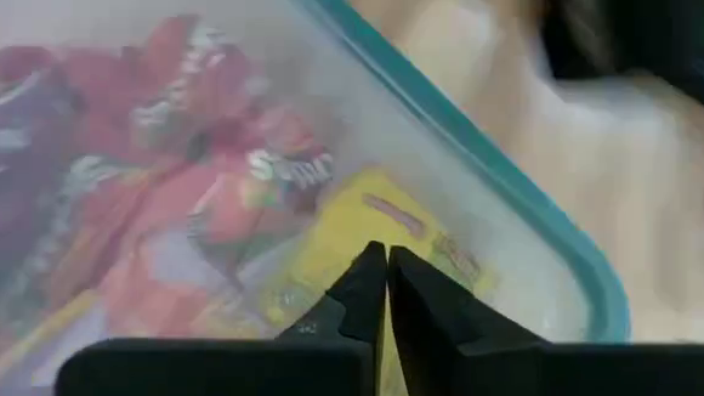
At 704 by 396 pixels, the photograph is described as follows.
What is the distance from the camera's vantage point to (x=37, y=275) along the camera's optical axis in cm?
14.5

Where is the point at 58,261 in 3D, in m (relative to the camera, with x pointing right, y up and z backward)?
(-0.114, -0.025, -0.149)

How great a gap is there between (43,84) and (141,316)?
0.373 feet

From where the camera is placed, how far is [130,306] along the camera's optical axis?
15.1cm

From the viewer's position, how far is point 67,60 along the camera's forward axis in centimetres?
17.9

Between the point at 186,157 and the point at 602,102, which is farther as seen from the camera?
the point at 602,102

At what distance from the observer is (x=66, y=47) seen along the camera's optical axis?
0.593ft

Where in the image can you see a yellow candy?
[367, 241]

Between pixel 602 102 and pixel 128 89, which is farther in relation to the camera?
pixel 602 102

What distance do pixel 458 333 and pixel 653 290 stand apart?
274mm

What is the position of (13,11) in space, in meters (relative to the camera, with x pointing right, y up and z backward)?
(-0.160, 0.088, -0.181)

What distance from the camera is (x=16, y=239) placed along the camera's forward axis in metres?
0.147

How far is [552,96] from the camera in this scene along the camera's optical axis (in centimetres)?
30.0

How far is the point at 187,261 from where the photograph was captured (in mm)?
164

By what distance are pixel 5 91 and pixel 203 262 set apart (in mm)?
113

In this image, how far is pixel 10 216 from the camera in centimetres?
14.9

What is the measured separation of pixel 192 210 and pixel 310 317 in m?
0.124

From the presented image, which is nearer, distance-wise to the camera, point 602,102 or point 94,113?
point 94,113
